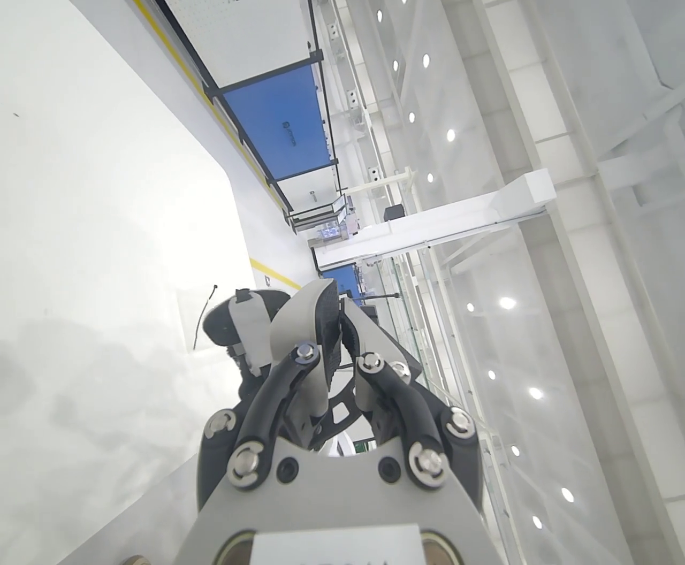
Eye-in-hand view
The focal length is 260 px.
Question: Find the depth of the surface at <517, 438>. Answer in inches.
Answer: 163.2 in

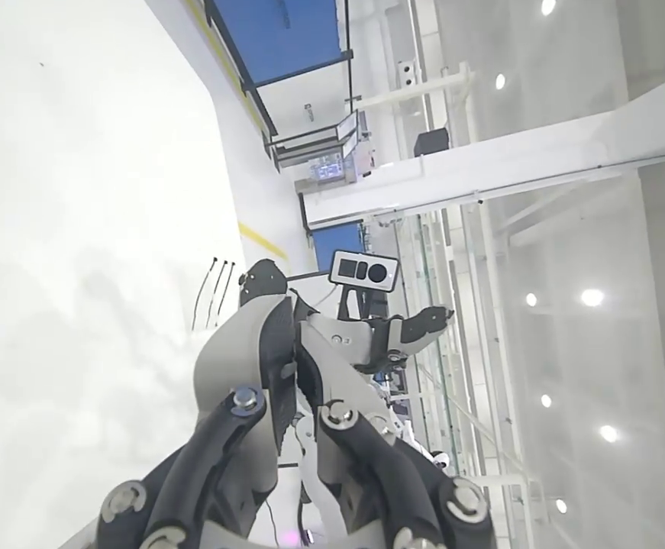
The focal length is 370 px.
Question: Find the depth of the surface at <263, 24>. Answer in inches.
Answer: 98.2 in

